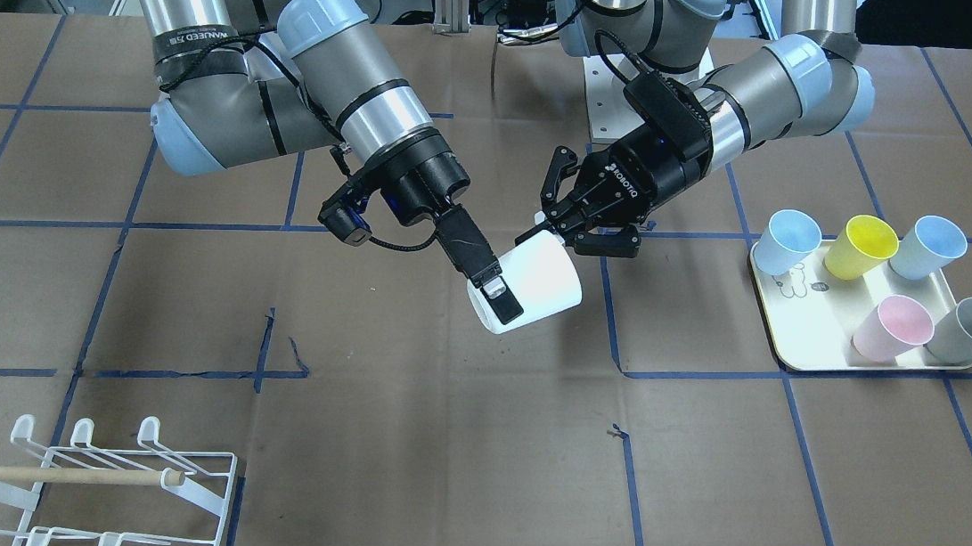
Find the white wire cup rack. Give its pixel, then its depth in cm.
(181, 525), 74.1 cm
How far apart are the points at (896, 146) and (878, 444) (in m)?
0.57
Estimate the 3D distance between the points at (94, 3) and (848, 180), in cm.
269.5
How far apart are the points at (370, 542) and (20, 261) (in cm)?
66.4
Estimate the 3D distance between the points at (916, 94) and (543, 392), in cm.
94.6
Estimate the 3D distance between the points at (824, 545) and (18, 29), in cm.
156.5
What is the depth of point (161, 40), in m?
0.58
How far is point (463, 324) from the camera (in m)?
0.90
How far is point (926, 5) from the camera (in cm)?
215.9
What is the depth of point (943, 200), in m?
1.04
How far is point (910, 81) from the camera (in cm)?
120.5
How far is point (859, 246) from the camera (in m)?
0.91
